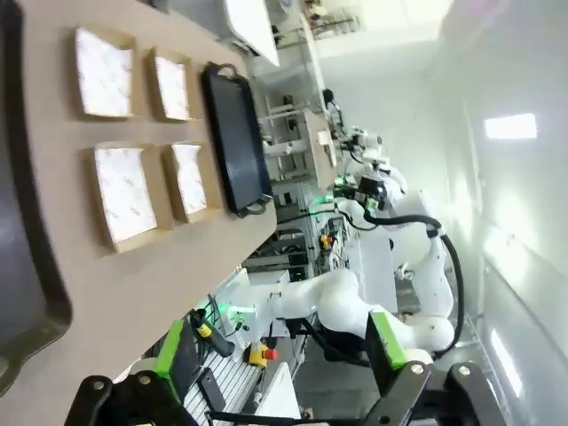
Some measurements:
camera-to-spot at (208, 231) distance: 64.7 cm
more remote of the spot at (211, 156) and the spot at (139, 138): the spot at (211, 156)
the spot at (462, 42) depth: 290.2 cm
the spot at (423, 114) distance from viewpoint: 433.3 cm
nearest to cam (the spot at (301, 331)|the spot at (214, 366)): the spot at (214, 366)
